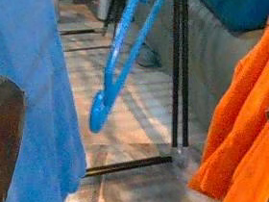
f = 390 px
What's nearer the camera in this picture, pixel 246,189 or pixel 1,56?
Pixel 1,56 is nearer the lens.

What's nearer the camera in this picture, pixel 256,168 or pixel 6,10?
Pixel 6,10 is nearer the lens.

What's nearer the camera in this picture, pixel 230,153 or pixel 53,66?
Pixel 53,66 is nearer the lens.

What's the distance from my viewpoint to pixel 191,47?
It's roughly 43.5 inches from the lens.

